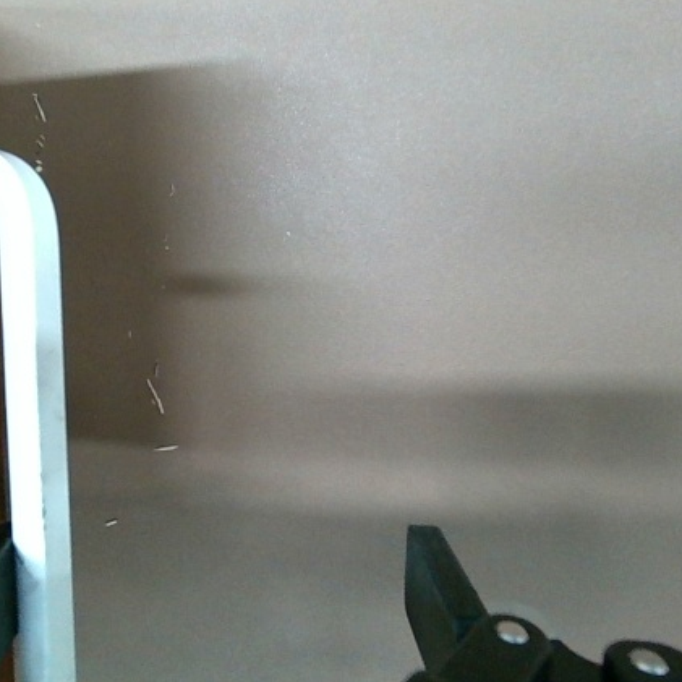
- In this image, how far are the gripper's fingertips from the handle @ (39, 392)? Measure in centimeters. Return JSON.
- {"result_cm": 6.7}
